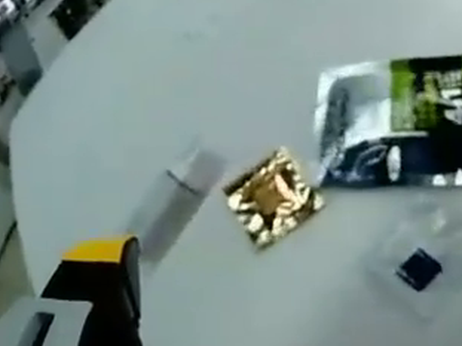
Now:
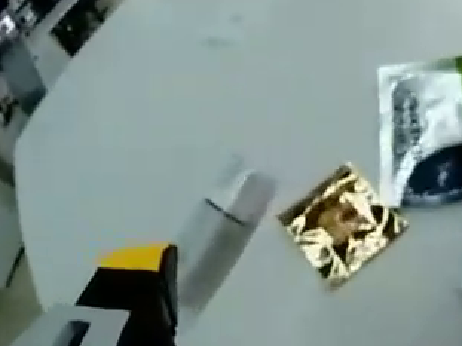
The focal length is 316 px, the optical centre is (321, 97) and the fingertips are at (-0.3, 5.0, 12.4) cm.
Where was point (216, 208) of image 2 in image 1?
[173, 178]
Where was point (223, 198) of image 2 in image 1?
[180, 169]
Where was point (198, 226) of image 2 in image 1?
[157, 192]
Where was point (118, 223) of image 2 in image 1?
[94, 192]
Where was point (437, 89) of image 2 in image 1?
[368, 89]
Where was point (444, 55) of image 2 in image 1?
[385, 58]
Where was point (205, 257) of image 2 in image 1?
[162, 218]
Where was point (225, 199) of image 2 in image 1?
[181, 171]
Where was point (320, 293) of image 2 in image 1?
[250, 253]
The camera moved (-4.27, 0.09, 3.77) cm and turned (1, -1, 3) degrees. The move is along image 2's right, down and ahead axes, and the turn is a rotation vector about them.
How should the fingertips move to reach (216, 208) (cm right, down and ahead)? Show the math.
Same point in image 1: (173, 178)
Lens distortion: too large to triangulate
Depth ≈ 19.9 cm
Right of the camera ≈ -7.2 cm
Down from the camera ≈ 7.7 cm
Offset = (right, down, depth) - fingertips = (-7.2, 7.7, 19.9) - (-0.3, 5.0, 12.4) = (-6.9, 2.7, 7.5) cm
Between the fingers? no
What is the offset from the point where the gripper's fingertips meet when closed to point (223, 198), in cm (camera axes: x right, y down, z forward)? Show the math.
Same point in image 1: (180, 169)
Lens distortion: too large to triangulate
Depth ≈ 20.5 cm
Right of the camera ≈ -6.9 cm
Down from the camera ≈ 7.0 cm
Offset = (right, down, depth) - fingertips = (-6.9, 7.0, 20.5) - (-0.3, 5.0, 12.4) = (-6.6, 2.0, 8.1) cm
Between the fingers? no
